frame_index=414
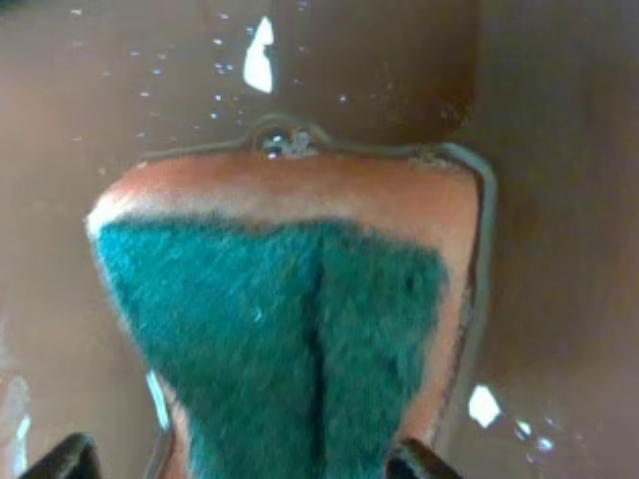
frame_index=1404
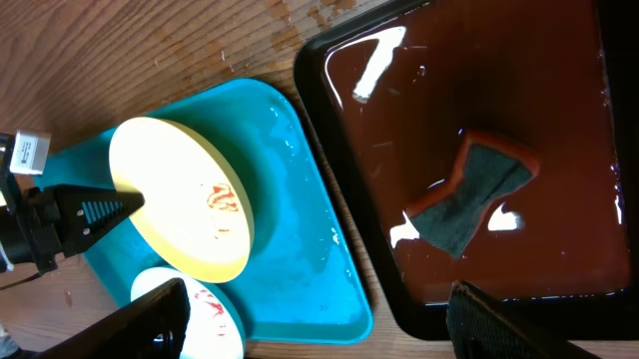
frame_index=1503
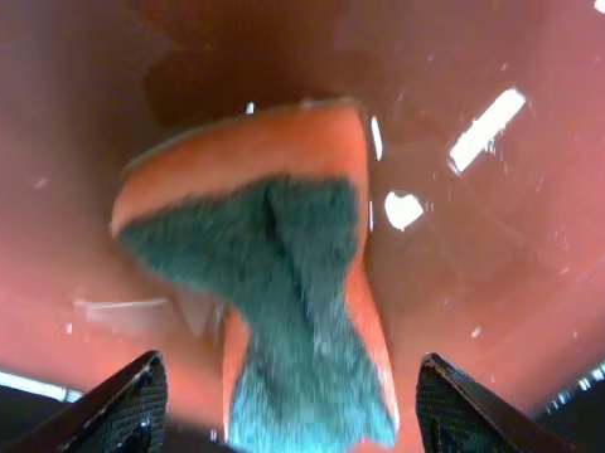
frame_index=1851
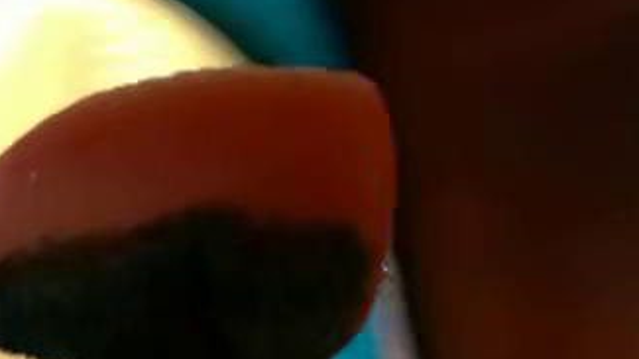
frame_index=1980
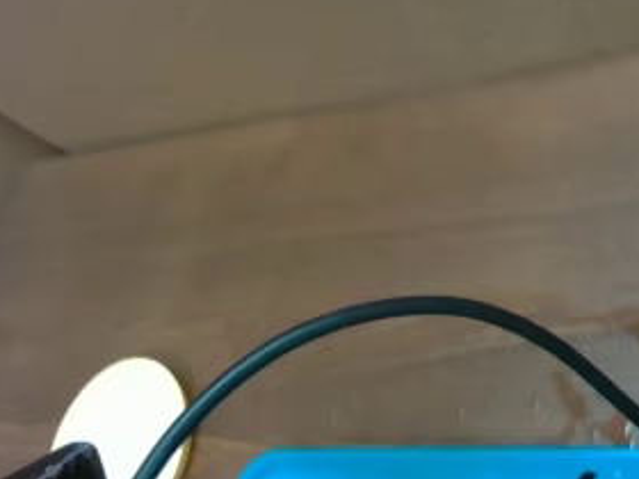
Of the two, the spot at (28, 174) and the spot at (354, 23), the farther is the spot at (28, 174).
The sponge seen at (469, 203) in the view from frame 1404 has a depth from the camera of twenty-four centimetres.
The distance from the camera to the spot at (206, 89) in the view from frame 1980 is ninety-one centimetres.
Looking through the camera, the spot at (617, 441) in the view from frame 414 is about eleven centimetres away.
